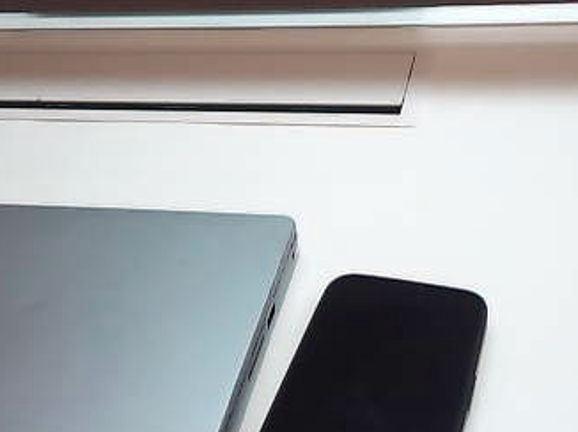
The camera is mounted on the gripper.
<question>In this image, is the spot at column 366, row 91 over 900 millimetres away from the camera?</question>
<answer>no</answer>
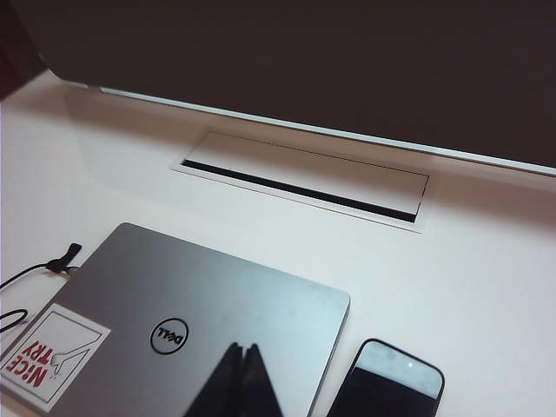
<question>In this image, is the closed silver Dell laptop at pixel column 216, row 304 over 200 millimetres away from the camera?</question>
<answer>yes</answer>
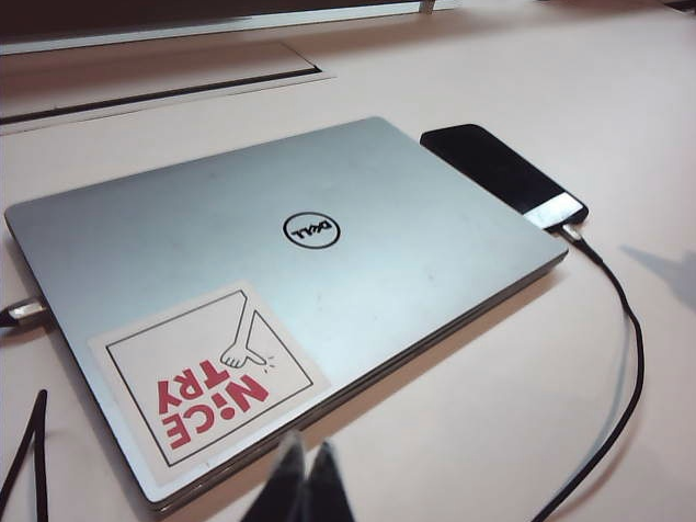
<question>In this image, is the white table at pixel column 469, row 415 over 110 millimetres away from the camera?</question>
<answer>yes</answer>
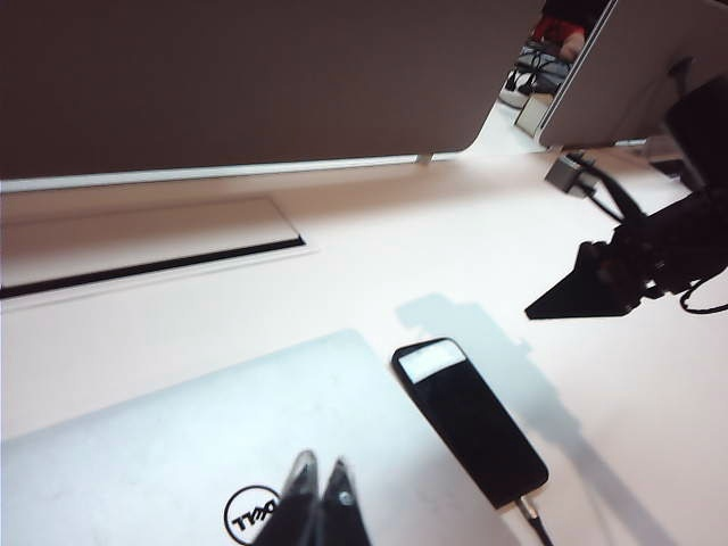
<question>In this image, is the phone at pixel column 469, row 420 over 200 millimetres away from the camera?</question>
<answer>yes</answer>
